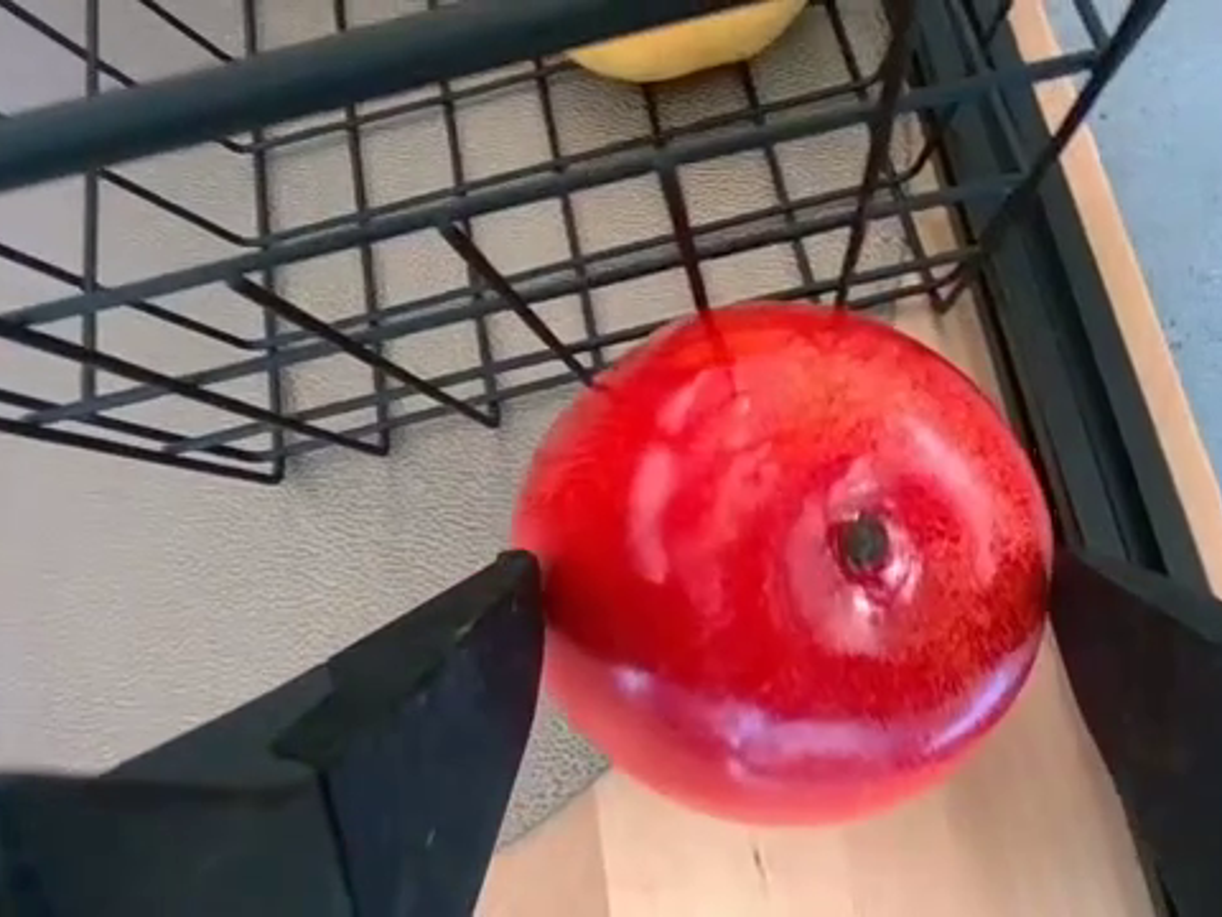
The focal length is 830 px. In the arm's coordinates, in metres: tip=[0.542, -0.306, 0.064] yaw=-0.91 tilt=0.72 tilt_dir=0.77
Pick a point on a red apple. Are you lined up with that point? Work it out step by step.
Red apple: at (785, 510)
Where the gripper would land, going straight down: (808, 599)
Offset right in the image ≈ -0.002 m
Offset up in the image ≈ 0.008 m
Image right, in the arm's axes = (cos(yaw), sin(yaw)) = (cos(-0.91), sin(-0.91)) = (0.614, -0.790)
Image up, in the arm's axes = (-sin(yaw), cos(yaw)) = (0.790, 0.614)
Move = offset right · image right + offset up · image up = -0.002 · (0.614, -0.790) + 0.008 · (0.790, 0.614) = (0.005, 0.006) m
New position = tip + move = (0.542, -0.306) + (0.005, 0.006) = (0.547, -0.300) m
Distance to move = √(0.005² + 0.006²) = 0.008 m
Lined up (within 0.02 m)? 0.008 < 0.02, so yes
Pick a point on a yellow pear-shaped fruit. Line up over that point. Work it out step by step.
Yellow pear-shaped fruit: at (716, 39)
Where the gripper would land, going straight down: (808, 599)
Offset right in the image ≈ -0.017 m
Offset up in the image ≈ 0.133 m
Image right, in the arm's axes = (cos(yaw), sin(yaw)) = (cos(-0.91), sin(-0.91)) = (0.614, -0.790)
Image up, in the arm's axes = (-sin(yaw), cos(yaw)) = (0.790, 0.614)
Move = offset right · image right + offset up · image up = -0.017 · (0.614, -0.790) + 0.133 · (0.790, 0.614) = (0.095, 0.095) m
New position = tip + move = (0.542, -0.306) + (0.095, 0.095) = (0.637, -0.211) m
Distance to move = √(0.095² + 0.095²) = 0.134 m
Already lined up (within 0.02 m)? 0.134 ≥ 0.02, so no
